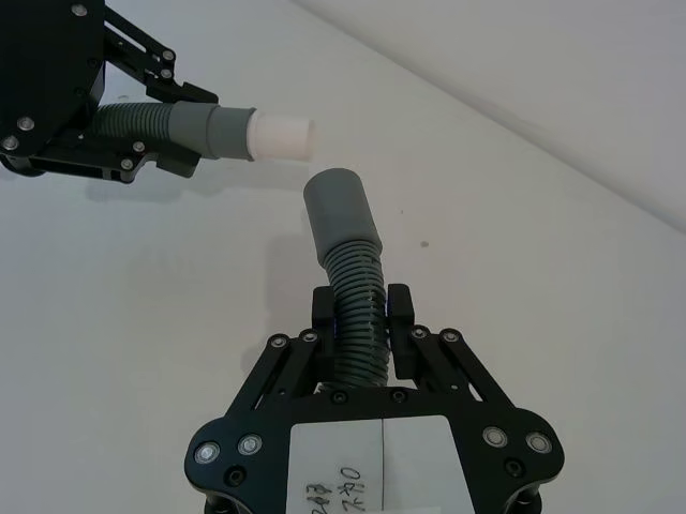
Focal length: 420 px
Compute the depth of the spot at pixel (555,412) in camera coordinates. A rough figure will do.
roughly 23 cm
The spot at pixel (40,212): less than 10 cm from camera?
nope
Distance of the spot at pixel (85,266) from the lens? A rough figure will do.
roughly 27 cm
